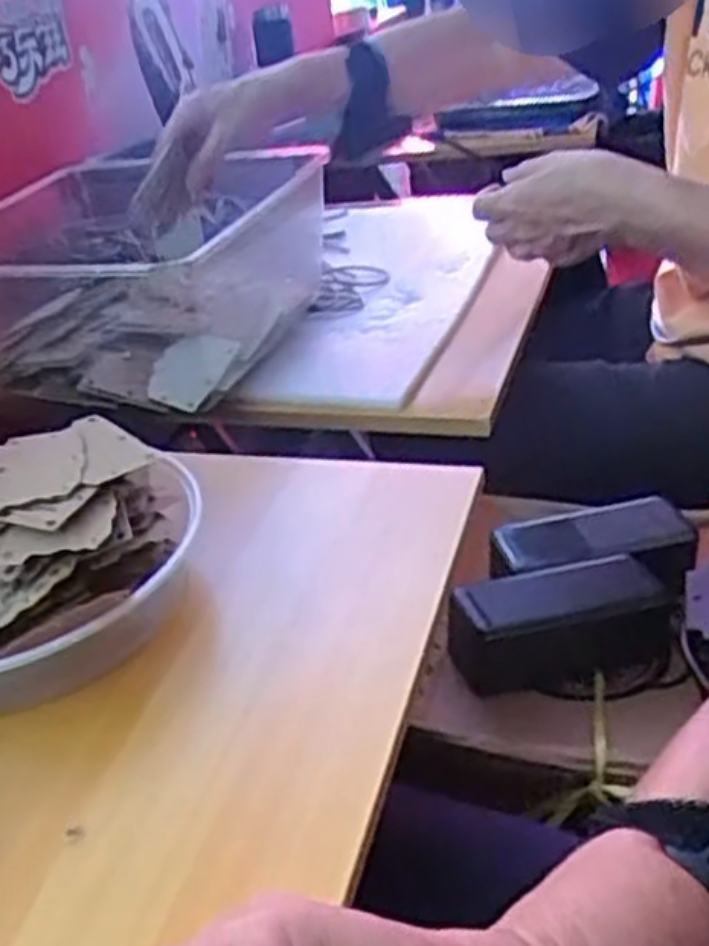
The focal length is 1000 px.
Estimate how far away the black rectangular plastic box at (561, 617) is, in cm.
63.8
